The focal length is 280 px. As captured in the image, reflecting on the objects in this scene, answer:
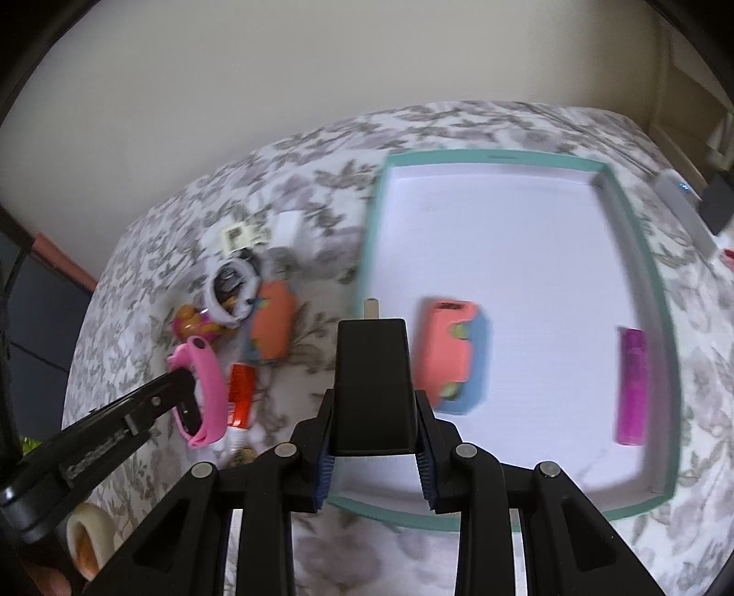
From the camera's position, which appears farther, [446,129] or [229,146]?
[229,146]

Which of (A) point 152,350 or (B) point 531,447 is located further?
(A) point 152,350

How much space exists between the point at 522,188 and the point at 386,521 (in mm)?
285

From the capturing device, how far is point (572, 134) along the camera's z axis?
0.765 ft

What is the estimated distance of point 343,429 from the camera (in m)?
0.088

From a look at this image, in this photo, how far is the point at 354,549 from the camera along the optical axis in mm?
146

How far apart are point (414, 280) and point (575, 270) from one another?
130 mm

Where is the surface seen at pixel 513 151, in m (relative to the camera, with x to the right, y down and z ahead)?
(0.133, -0.160, 0.205)

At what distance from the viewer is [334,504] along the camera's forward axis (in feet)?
0.452

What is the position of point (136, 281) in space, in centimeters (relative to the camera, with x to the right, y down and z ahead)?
(-44.5, -7.9, 39.3)

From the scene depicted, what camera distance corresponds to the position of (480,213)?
0.219 meters

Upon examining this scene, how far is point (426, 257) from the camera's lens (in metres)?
0.217

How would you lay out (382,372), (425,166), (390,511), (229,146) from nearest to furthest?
(382,372) → (390,511) → (425,166) → (229,146)

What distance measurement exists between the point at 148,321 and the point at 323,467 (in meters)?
0.384

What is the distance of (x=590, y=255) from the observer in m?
0.174

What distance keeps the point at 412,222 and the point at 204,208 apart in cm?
37.1

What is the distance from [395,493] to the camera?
0.156 meters

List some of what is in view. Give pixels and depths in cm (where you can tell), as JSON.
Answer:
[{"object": "red tube", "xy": [241, 394], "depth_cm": 20.0}, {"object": "black plug adapter", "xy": [370, 380], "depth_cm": 9.7}, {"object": "teal tray", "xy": [504, 158], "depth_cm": 21.4}, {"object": "coral-and-blue case", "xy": [452, 348], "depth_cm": 16.2}, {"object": "white wristband", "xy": [229, 291], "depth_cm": 24.8}, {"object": "purple lighter", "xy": [632, 385]}]
